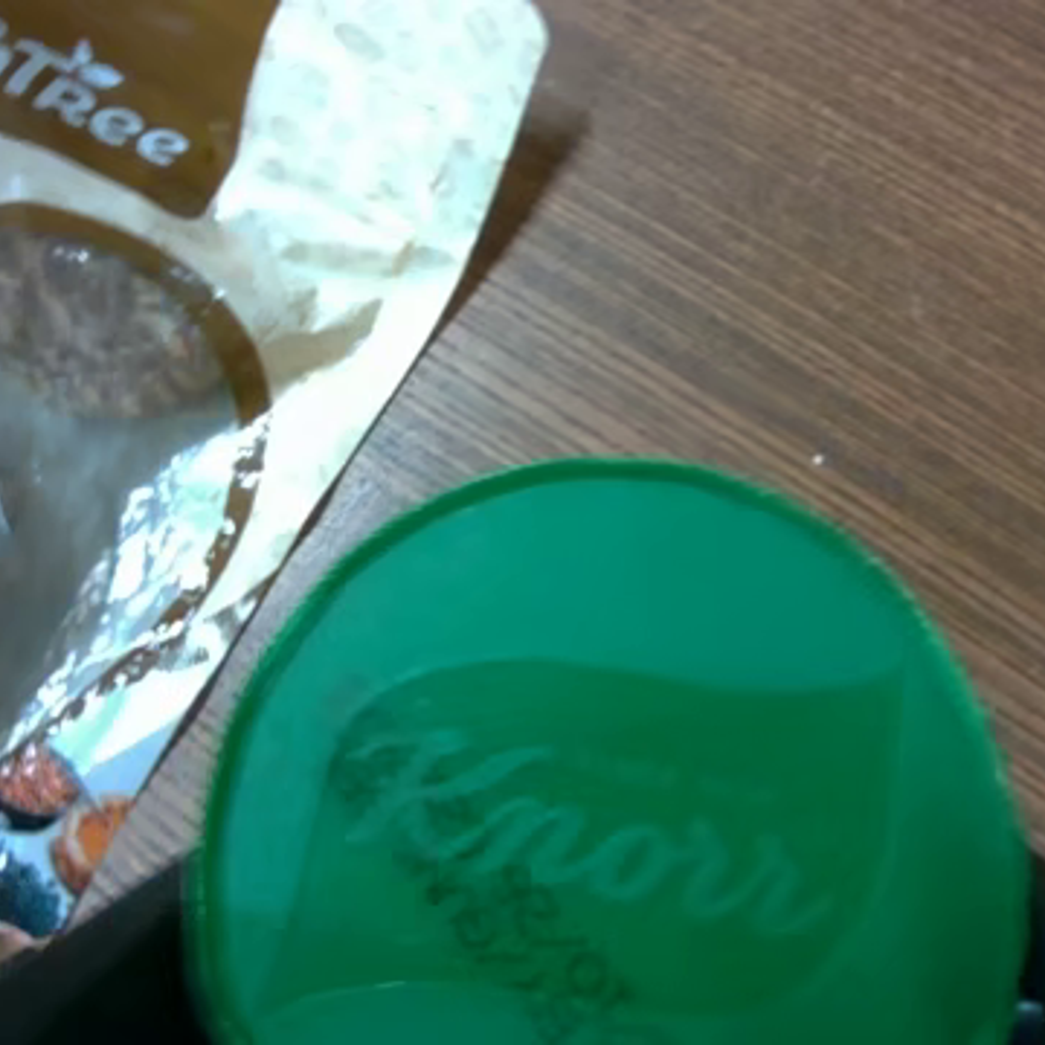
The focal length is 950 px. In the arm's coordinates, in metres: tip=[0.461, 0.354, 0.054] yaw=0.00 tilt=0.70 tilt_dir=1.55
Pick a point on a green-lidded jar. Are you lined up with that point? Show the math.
Green-lidded jar: pixel (608, 817)
Going straight down, the gripper lands at: (613, 865)
Gap right in the image ~ -0.001 m
Gap up in the image ~ 0.005 m
Image right, in the arm's axes = (cos(yaw), sin(yaw)) = (cos(0.00), sin(0.00)) = (1.000, 0.000)
Image up, in the arm's axes = (-sin(yaw), cos(yaw)) = (0.000, 1.000)
Move = gap right * image right + gap up * image up = -0.001 * (1.000, 0.000) + 0.005 * (0.000, 1.000) = (-0.001, 0.005) m
New position = tip + move = (0.461, 0.354) + (-0.001, 0.005) = (0.460, 0.359) m
Length of the move = sqrt((-0.001)**2 + 0.005**2) = 0.005 m
Lined up (within 0.02 m)? 0.005 < 0.02, so yes
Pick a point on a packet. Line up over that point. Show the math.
Packet: pixel (85, 222)
Going straight down, the gripper lands at: (613, 865)
Gap right in the image ~ -0.085 m
Gap up in the image ~ 0.093 m
Image right, in the arm's axes = (cos(yaw), sin(yaw)) = (cos(0.00), sin(0.00)) = (1.000, 0.000)
Image up, in the arm's axes = (-sin(yaw), cos(yaw)) = (0.000, 1.000)
Move = gap right * image right + gap up * image up = -0.085 * (1.000, 0.000) + 0.093 * (0.000, 1.000) = (-0.085, 0.093) m
New position = tip + move = (0.461, 0.354) + (-0.085, 0.093) = (0.376, 0.447) m
Length of the move = sqrt((-0.085)**2 + 0.093**2) = 0.126 m
Lined up already (within 0.02 m)? 0.126 >= 0.02, so no
